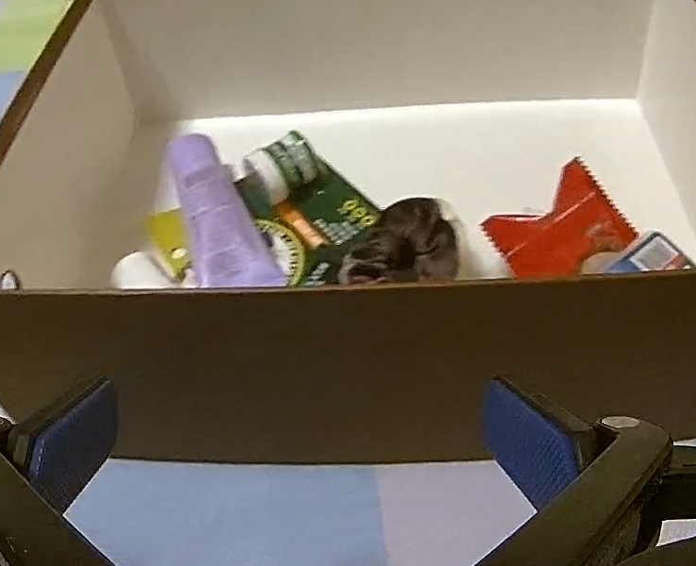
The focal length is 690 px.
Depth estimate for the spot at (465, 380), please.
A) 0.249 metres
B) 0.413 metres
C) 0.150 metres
A

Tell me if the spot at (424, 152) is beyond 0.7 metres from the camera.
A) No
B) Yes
A

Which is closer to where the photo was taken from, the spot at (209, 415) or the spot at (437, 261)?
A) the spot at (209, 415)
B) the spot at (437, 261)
A

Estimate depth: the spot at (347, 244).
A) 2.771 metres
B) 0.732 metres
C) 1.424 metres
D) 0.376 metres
D

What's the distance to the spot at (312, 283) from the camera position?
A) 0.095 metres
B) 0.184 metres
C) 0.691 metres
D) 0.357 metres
D

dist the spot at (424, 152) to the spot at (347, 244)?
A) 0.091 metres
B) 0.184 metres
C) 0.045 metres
A

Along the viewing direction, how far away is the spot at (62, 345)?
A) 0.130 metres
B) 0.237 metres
B

